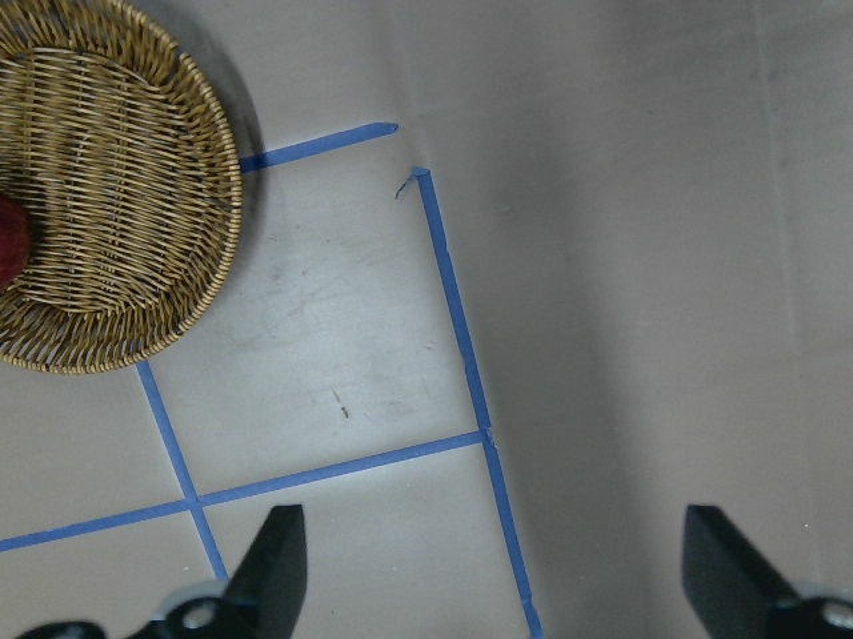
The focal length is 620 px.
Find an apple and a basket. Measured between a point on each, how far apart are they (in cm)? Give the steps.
Apple: pixel (13, 218), depth ≈ 40.1 cm
Basket: pixel (120, 163), depth ≈ 41.2 cm
Offset in the image plane ≈ 7.5 cm
Depth offset = 41.2 - 40.1 = 1.1 cm
Straight-line distance = sqrt(offset in the image plane^2 + depth offset^2) = sqrt(7.5^2 + 1.1^2) = 7.6 cm
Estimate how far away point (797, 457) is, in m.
0.47
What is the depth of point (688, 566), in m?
0.13
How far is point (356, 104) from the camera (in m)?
0.41
